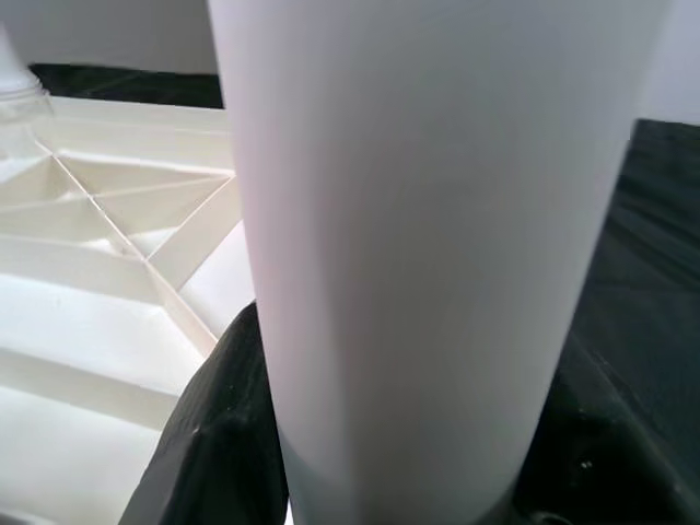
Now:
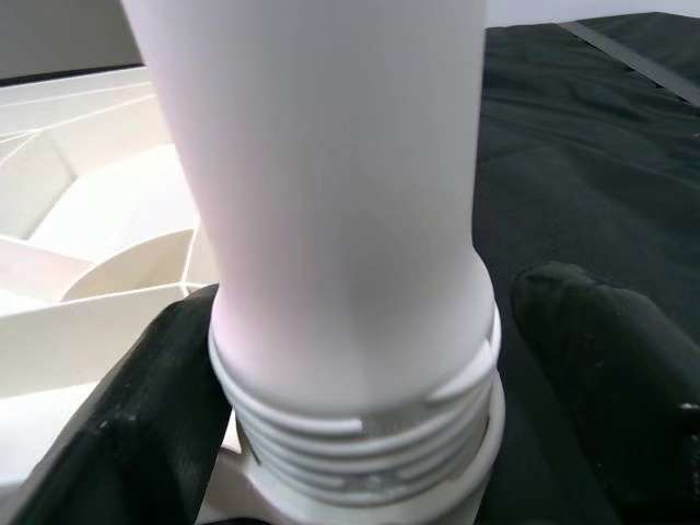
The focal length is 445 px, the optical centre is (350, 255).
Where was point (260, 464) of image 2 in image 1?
out of view
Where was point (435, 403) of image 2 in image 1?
out of view
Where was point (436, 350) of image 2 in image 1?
out of view
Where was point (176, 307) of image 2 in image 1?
on the gripper
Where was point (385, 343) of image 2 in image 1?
out of view
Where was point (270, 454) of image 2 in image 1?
out of view
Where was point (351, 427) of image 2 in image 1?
out of view
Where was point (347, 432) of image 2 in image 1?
out of view
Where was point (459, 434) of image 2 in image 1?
out of view
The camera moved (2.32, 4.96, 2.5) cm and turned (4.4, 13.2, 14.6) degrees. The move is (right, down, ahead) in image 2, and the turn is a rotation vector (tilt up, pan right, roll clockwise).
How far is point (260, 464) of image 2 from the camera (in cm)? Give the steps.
In image 1: out of view, so can't triangulate
Depth: about 7.3 cm
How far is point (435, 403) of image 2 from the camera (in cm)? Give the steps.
In image 1: out of view, so can't triangulate
Depth: about 5.8 cm
